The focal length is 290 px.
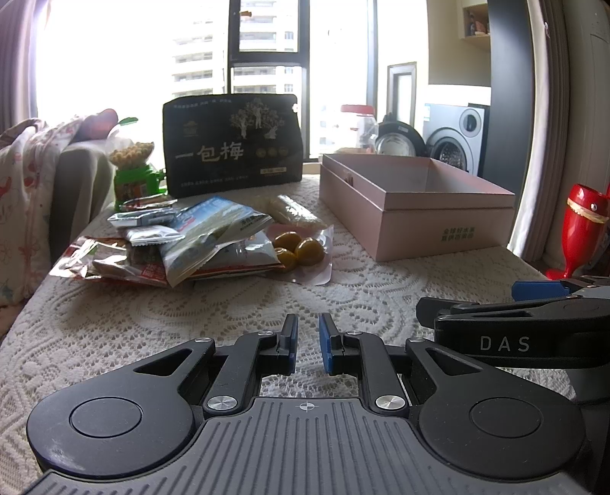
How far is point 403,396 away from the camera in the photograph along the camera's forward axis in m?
0.063

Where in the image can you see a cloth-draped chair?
(46, 183)

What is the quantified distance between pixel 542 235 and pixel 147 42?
328.2 centimetres

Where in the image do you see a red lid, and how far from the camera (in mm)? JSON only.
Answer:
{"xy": [358, 110], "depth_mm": 447}

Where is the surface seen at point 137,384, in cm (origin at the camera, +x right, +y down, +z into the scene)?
(-4.4, 3.5, 6.1)

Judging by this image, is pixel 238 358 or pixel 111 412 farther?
pixel 238 358

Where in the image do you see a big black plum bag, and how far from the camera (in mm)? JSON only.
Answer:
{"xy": [233, 145], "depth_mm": 434}

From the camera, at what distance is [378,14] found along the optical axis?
6.567 feet

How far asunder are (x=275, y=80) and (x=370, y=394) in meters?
2.672

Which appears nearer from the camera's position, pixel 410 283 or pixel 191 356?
pixel 191 356

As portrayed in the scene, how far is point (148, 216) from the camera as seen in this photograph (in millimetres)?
268

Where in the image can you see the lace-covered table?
(381,289)

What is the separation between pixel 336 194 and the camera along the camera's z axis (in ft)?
1.168

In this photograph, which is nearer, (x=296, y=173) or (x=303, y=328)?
(x=303, y=328)

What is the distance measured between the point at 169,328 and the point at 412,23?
2638mm

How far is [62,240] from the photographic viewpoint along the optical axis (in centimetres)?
33.6

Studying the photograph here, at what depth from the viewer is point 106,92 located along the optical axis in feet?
5.947

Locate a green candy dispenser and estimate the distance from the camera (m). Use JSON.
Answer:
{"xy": [134, 168], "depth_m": 0.376}

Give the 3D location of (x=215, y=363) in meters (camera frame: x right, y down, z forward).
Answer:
(-0.029, 0.037, 0.087)

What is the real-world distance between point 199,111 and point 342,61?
2506 millimetres

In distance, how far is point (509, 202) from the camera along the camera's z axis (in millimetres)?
279

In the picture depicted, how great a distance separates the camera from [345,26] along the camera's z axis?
2.089 m
